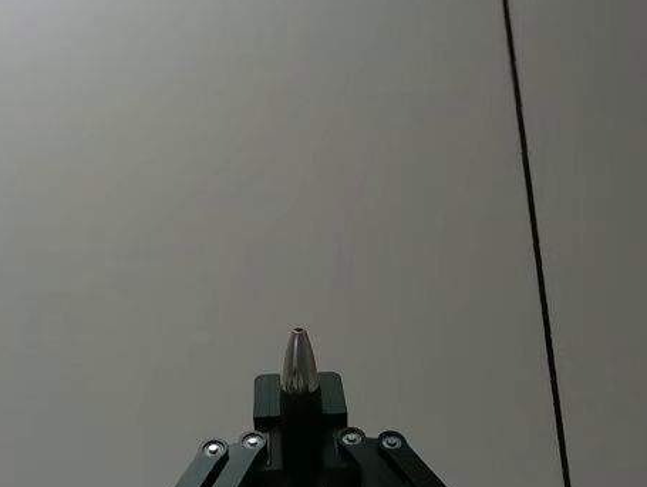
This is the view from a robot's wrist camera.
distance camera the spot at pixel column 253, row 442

14.4 cm or so.

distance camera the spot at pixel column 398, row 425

40.0 cm or so.

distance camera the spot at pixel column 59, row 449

44.9 cm or so.

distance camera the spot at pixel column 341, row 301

40.1 cm or so.

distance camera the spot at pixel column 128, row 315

43.1 cm or so.

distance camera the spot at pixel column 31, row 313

44.5 cm or so.

